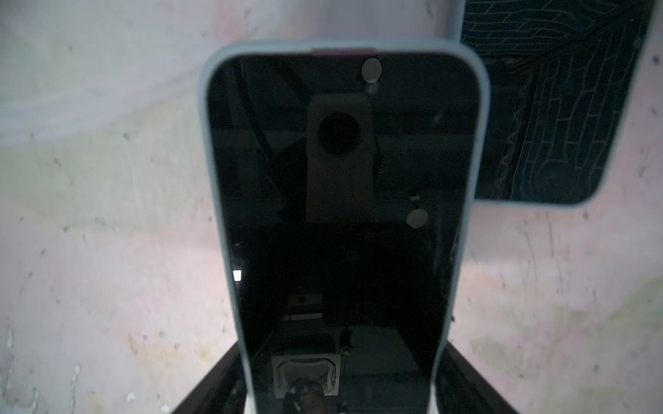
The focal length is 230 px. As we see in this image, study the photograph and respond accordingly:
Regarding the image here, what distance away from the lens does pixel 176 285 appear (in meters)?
0.135

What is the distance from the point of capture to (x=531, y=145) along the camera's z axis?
10.5cm

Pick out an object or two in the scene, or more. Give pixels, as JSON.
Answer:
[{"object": "blue-edged phone", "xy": [341, 201]}]

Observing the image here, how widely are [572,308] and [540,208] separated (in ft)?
0.191

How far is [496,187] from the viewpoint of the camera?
0.110 m

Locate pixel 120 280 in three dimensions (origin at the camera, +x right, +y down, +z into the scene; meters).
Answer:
(-0.126, 0.034, 0.135)

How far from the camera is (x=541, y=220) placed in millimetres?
119

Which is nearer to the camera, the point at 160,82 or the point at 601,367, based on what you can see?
the point at 160,82

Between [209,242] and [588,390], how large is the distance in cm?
23.5

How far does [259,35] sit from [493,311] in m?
0.177

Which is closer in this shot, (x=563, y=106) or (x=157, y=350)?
(x=563, y=106)

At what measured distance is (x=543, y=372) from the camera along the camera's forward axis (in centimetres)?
13.7

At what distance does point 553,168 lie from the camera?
10.6cm

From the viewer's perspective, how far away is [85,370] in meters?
0.150

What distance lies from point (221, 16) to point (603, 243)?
0.213m

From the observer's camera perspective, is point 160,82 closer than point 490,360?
Yes

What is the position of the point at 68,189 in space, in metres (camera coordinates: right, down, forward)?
(-0.144, -0.014, 0.125)

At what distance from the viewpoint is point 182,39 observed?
0.355ft
